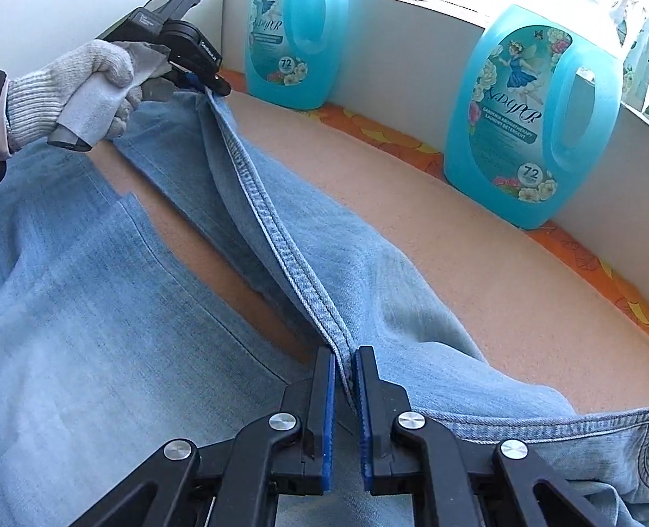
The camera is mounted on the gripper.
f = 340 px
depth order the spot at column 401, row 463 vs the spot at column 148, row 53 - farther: spot at column 148, row 53
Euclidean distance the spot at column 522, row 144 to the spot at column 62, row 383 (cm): 41.6
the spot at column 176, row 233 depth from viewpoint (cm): 23.9
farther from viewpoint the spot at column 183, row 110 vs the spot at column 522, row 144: spot at column 183, row 110
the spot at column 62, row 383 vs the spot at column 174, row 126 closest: spot at column 62, row 383
